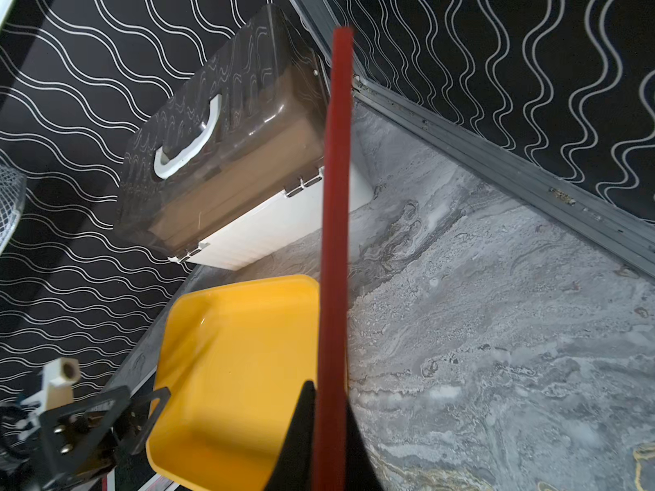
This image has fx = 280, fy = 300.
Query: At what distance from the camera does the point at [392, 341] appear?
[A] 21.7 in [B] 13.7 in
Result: B
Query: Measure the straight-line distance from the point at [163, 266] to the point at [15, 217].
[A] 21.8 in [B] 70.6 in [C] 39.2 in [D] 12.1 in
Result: D
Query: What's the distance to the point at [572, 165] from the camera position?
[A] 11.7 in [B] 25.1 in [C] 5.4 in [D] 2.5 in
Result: A
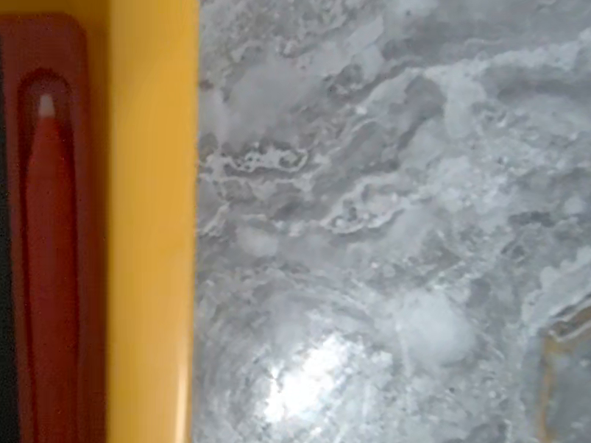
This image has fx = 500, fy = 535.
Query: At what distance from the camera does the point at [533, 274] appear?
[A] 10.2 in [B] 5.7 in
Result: B
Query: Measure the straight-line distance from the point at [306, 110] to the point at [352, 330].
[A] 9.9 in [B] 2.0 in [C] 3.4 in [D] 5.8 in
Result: B
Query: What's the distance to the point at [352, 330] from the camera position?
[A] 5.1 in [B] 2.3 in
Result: A
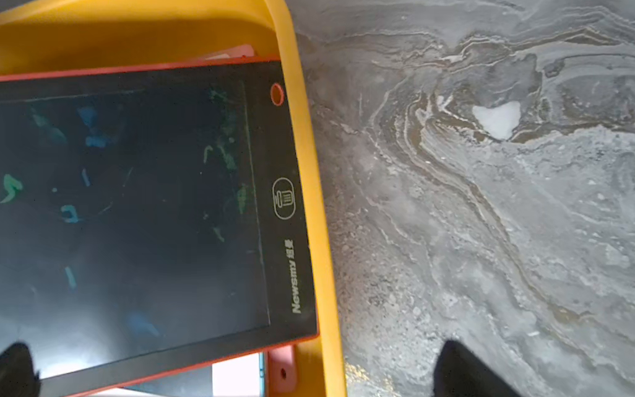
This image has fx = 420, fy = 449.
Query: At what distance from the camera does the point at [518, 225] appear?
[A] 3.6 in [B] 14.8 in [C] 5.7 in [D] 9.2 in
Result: D
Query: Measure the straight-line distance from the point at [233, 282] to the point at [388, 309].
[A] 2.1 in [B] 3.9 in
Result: B
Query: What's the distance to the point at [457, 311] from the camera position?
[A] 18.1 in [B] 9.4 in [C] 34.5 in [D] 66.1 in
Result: B
